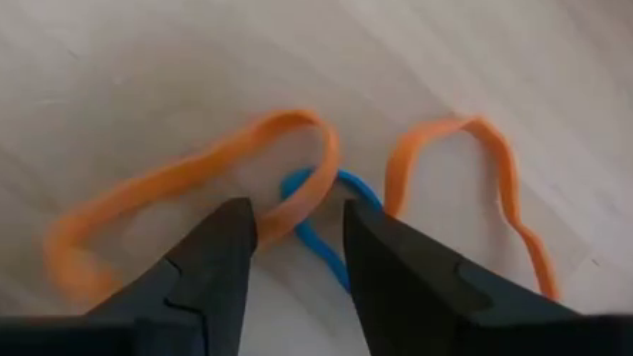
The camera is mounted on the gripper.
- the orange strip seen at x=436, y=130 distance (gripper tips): 3.7 centimetres
